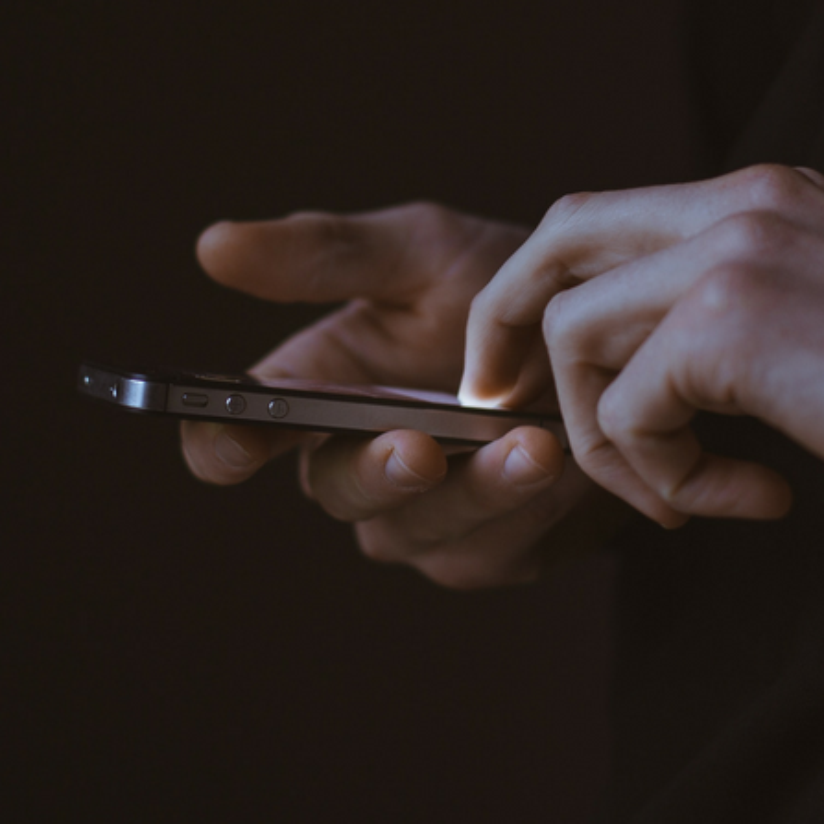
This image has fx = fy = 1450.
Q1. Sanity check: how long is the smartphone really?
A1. 113 mm

